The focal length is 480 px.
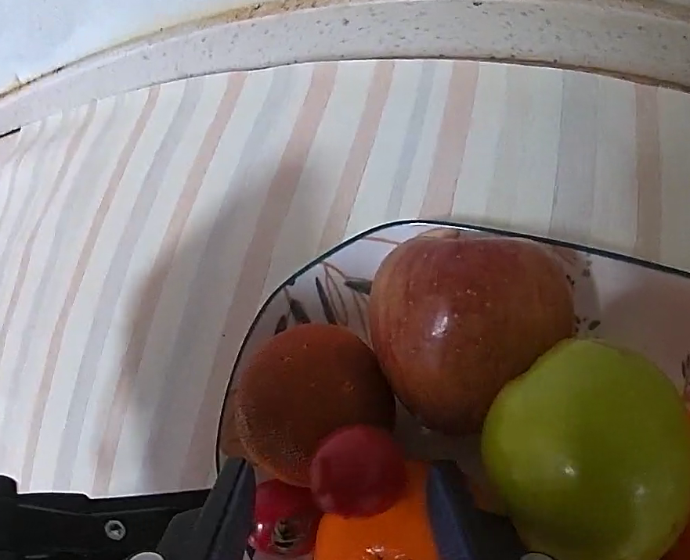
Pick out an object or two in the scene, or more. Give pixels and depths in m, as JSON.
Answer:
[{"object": "stone ledge", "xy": [420, 27], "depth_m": 0.231}, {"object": "red apple", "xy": [467, 326], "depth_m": 0.124}]

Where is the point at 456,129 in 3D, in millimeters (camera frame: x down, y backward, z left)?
(-76, -229, -55)

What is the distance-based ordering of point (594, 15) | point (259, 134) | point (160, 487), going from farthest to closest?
point (259, 134)
point (160, 487)
point (594, 15)

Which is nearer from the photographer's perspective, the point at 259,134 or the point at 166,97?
the point at 259,134

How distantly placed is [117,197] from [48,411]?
0.496 ft

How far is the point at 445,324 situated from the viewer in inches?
4.97

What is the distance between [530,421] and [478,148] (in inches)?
6.28

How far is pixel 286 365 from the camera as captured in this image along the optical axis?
0.147 metres

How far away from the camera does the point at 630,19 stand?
0.174m

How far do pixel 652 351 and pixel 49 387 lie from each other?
336 mm

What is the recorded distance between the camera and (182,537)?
0.082 metres

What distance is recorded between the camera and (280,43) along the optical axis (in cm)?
26.8

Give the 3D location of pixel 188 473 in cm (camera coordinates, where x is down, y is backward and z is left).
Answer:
(9.3, -21.5, 7.8)

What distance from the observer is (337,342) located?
152 millimetres

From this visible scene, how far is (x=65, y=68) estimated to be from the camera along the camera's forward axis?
1.097ft

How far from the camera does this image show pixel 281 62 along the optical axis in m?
0.284

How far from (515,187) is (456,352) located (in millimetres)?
113

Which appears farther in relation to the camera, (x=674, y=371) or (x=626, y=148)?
(x=626, y=148)
